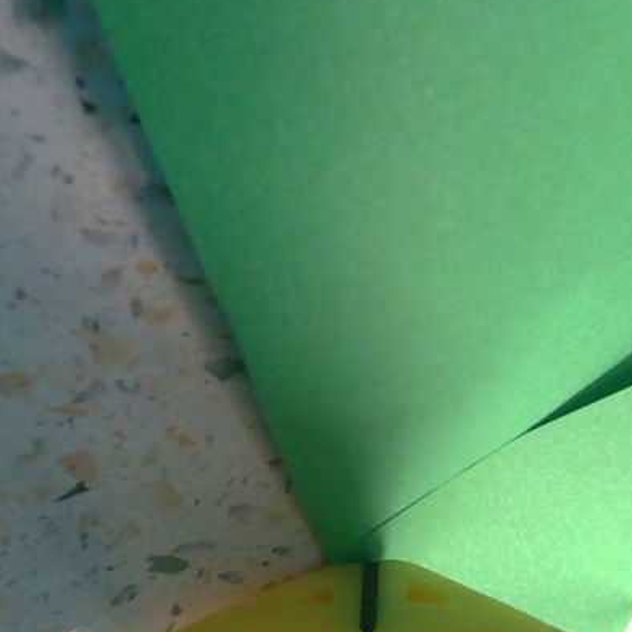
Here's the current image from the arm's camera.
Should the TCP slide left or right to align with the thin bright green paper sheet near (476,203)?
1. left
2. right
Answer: 2. right
